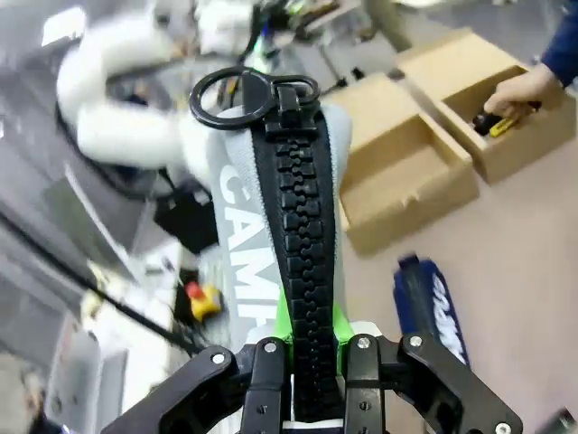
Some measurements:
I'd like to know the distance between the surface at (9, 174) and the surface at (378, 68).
approx. 3512 mm

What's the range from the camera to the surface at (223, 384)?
approx. 96 mm

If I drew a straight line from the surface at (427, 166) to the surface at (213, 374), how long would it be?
approx. 619 mm

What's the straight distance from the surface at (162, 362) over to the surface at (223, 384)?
approx. 768 mm

